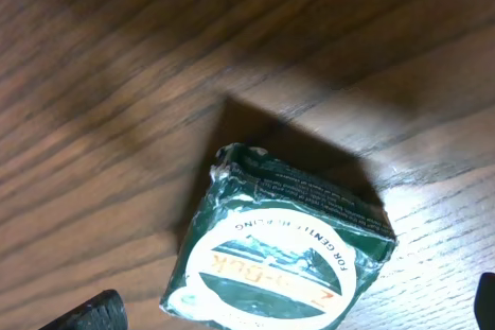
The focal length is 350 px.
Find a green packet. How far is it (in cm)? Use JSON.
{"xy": [288, 245], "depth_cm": 10.6}
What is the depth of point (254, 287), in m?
0.113
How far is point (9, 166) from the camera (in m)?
0.129
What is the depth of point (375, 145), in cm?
12.0
